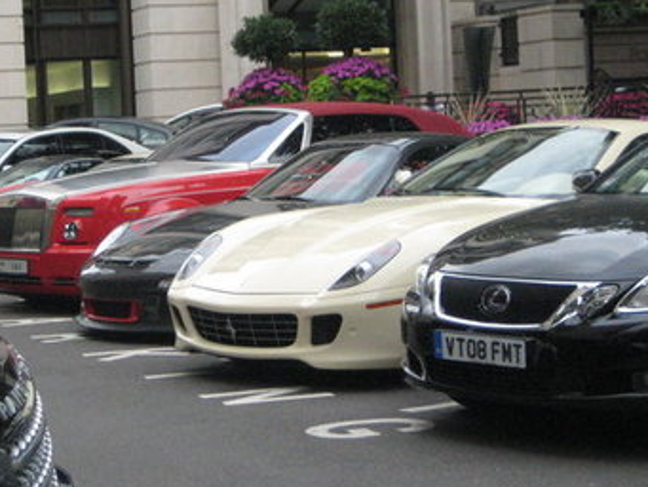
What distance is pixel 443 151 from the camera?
36.4ft

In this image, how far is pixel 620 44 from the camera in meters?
27.2

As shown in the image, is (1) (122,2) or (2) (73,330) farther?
(1) (122,2)

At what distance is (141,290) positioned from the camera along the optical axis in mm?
10429

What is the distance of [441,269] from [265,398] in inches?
65.4

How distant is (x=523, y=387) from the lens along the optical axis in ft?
22.5

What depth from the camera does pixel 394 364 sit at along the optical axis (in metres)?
8.69

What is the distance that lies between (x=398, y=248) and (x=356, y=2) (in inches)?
692

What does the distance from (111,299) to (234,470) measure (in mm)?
4009

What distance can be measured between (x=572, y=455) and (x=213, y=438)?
1650 mm

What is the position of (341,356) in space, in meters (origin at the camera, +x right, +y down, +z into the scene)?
(0.09, 0.59, 8.59)

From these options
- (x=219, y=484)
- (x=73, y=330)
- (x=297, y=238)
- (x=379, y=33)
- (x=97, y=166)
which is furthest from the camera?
(x=379, y=33)

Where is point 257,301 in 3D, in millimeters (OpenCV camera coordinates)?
(-357, 311, 8723)

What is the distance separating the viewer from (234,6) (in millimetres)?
34245

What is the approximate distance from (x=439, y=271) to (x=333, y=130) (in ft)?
19.2

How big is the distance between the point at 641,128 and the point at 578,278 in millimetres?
3396

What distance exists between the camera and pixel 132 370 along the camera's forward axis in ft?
32.1

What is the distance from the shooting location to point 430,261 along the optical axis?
24.9 feet

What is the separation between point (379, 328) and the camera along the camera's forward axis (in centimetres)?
863

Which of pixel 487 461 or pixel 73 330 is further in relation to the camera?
pixel 73 330

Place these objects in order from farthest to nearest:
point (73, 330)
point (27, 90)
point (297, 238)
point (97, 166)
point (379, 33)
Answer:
point (27, 90) → point (379, 33) → point (97, 166) → point (73, 330) → point (297, 238)

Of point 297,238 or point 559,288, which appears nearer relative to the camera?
point 559,288

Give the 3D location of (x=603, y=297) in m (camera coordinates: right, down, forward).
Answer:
(1.13, 0.22, 6.68)
